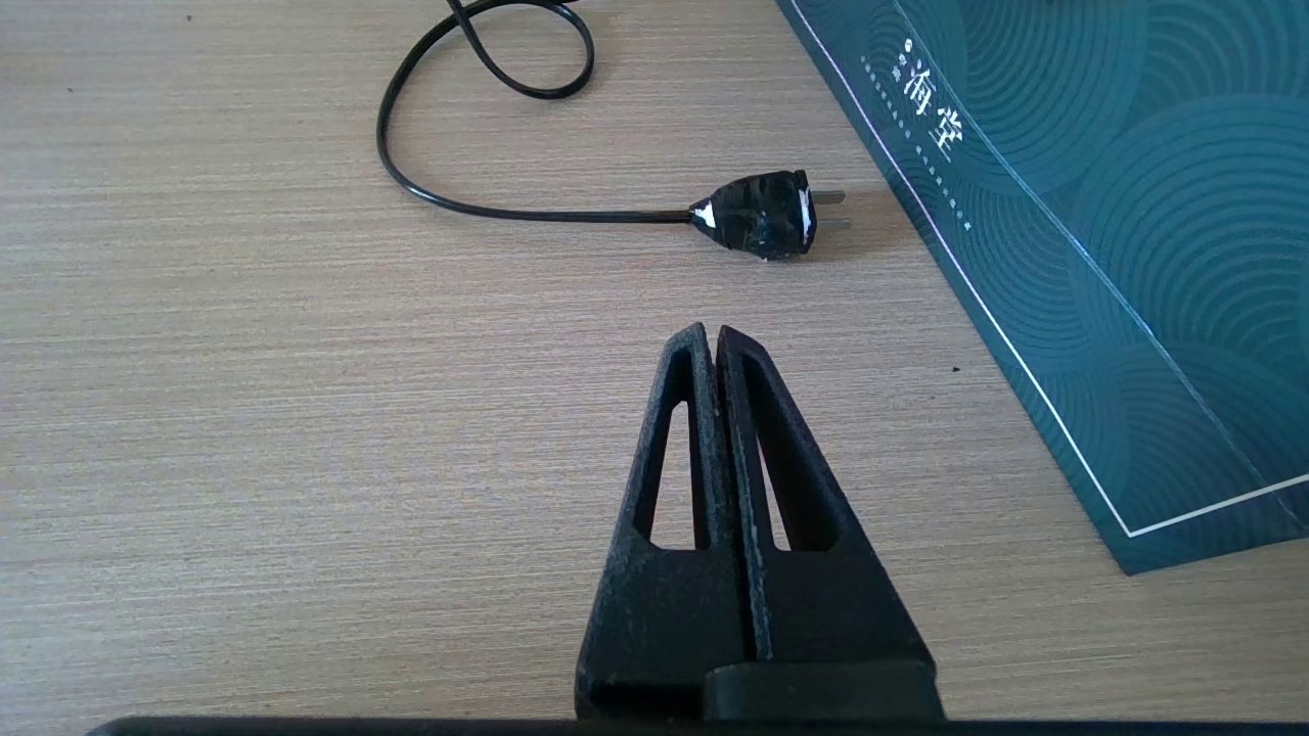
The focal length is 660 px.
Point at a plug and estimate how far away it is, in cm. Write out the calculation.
Pixel: (757, 216)
Opposite edges: (761, 175), (777, 258)
Apparent size = sqrt((777 - 761)^2 + (258 - 175)^2) = 85 px
Physical size ≈ 2.9 cm
Distance from the camera = focal length * physical size / apparent size = 660 * 2.9 / 85 = 22.5 cm
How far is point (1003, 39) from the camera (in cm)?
18.6
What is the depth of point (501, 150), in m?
0.259
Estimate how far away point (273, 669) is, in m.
0.181
